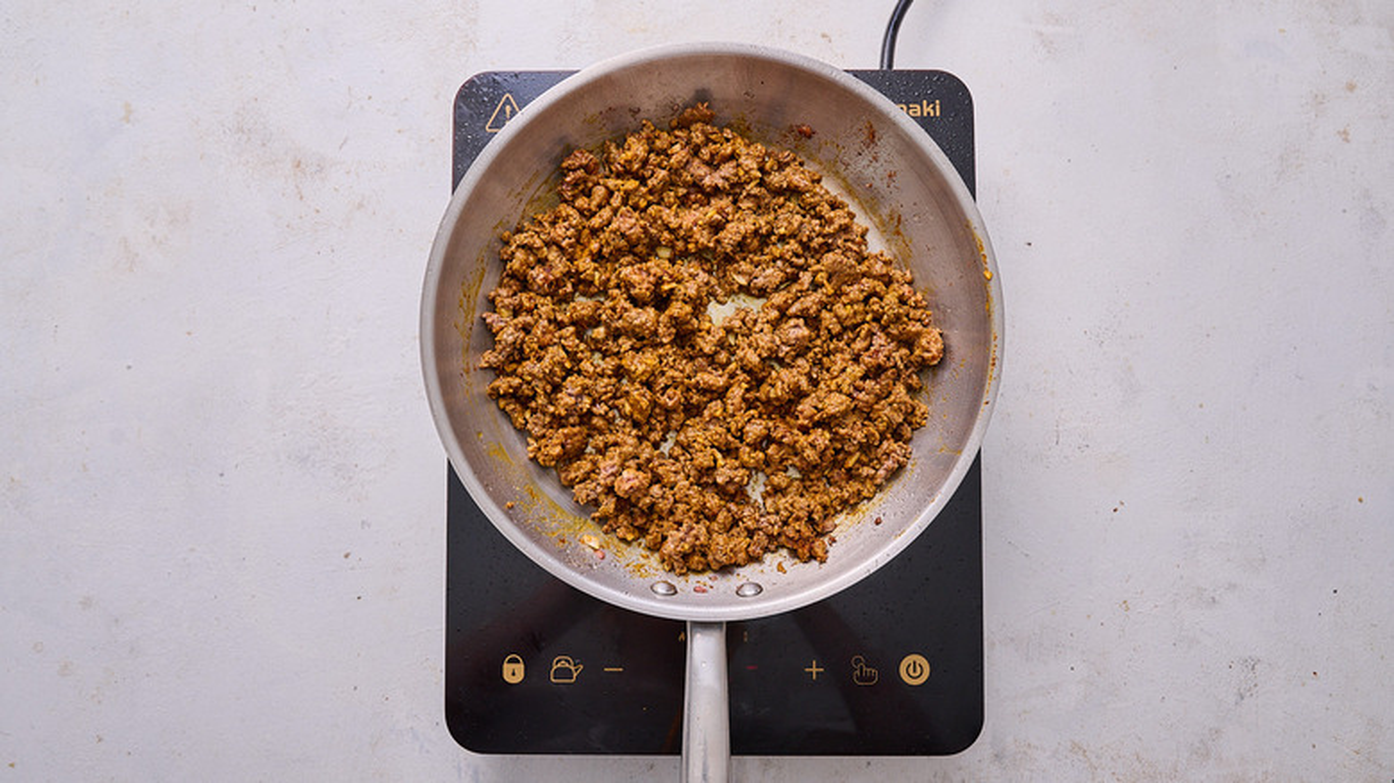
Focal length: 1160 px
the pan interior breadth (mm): 286
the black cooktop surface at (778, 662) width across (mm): 301
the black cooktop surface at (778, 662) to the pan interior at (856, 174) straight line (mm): 258
